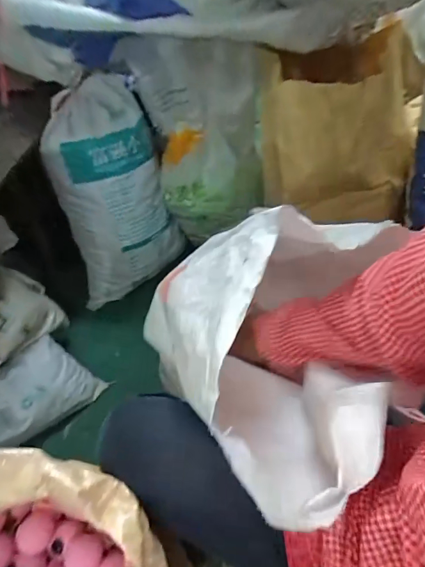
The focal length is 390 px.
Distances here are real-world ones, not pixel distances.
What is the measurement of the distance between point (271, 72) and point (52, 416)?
997 millimetres

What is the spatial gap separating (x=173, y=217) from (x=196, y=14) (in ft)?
1.855

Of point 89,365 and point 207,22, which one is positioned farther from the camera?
point 89,365

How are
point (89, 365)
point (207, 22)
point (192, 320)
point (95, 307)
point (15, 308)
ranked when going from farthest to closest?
point (95, 307) > point (89, 365) > point (15, 308) > point (207, 22) > point (192, 320)

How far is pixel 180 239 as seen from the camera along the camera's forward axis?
1.267 metres

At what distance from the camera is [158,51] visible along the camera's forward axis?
0.852 m

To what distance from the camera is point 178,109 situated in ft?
3.059

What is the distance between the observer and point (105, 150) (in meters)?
0.957

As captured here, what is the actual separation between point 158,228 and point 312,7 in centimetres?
69.2

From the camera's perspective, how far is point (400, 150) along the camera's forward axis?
2.855 ft

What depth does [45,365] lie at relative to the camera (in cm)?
94.5

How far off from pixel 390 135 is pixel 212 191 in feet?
1.473

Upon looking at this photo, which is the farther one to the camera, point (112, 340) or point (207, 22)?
point (112, 340)

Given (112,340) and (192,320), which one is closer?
(192,320)

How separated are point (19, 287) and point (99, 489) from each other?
76.2cm

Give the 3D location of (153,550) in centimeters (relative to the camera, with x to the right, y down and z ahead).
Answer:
(-6.0, 27.1, 39.2)

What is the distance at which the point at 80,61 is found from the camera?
1.021 meters

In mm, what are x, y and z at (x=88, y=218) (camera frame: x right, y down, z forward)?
(-347, -181, 1075)

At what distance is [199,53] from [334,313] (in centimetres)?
71.0

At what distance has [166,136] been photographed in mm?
990

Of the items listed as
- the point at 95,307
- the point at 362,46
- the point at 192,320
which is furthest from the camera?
the point at 95,307

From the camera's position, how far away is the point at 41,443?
93.5 centimetres

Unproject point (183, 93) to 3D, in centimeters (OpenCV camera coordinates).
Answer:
(-6.7, -43.7, 88.4)
